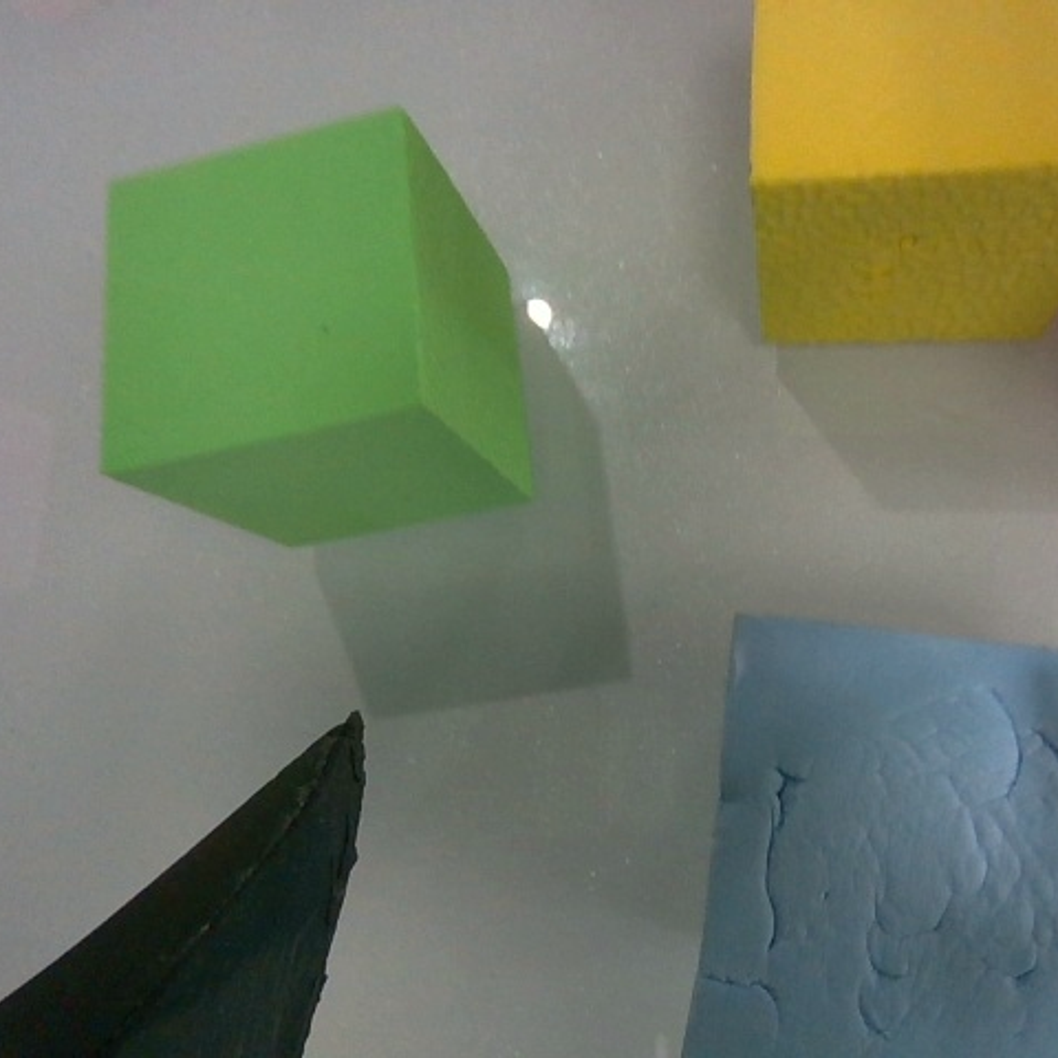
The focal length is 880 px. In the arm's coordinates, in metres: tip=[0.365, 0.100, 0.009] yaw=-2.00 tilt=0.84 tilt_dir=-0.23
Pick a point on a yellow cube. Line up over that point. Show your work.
Yellow cube: pixel (940, 166)
Where the gripper would land: (707, 747)
Error right in the picture ≈ 0.038 m
Error up in the picture ≈ 0.091 m
Picture right, in the arm's axes = (cos(yaw), sin(yaw)) = (cos(-2.00), sin(-2.00)) = (-0.416, -0.909)
Picture up, in the arm's axes = (-sin(yaw), cos(yaw)) = (0.909, -0.416)
Move = error right × picture right + error up × picture up = 0.038 × (-0.416, -0.909) + 0.091 × (0.909, -0.416) = (0.067, -0.072) m
Goal = tip + move = (0.365, 0.100) + (0.067, -0.072) = (0.432, 0.028) m
Length of the move = √(0.067² + (-0.072)²) = 0.098 m
Lined up already (within 0.02 m)? 0.098 ≥ 0.02, so no
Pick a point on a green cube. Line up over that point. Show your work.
Green cube: pixel (300, 331)
Where the gripper would land: (707, 747)
Error right in the picture ≈ -0.071 m
Error up in the picture ≈ 0.071 m
Picture right, in the arm's axes = (cos(yaw), sin(yaw)) = (cos(-2.00), sin(-2.00)) = (-0.416, -0.909)
Picture up, in the arm's axes = (-sin(yaw), cos(yaw)) = (0.909, -0.416)
Move = error right × picture right + error up × picture up = -0.071 × (-0.416, -0.909) + 0.071 × (0.909, -0.416) = (0.094, 0.035) m
Goal = tip + move = (0.365, 0.100) + (0.094, 0.035) = (0.459, 0.135) m
Length of the move = √(0.094² + 0.035²) = 0.100 m
Lined up already (within 0.02 m)? 0.100 ≥ 0.02, so no
